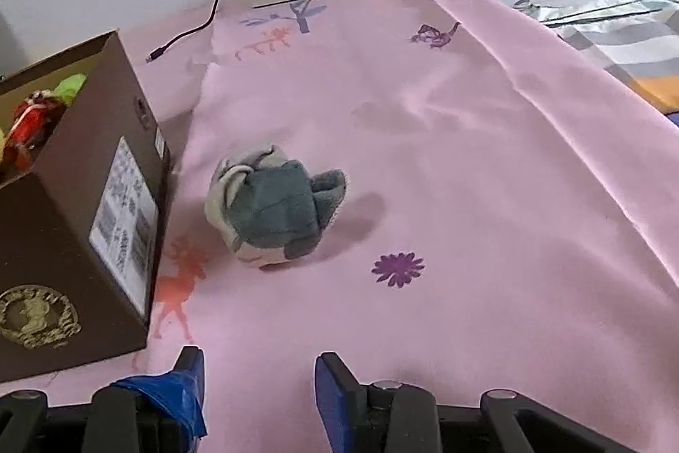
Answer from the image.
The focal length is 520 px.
If the robot kept only the left half of the image, would the part of the brown cardboard box seen at (38, 277) still be visible?
Answer: Yes
If the gripper is at the image centre, which way, right or left, must it move in the image to reach the brown cardboard box seen at (38, 277)?
Answer: Left
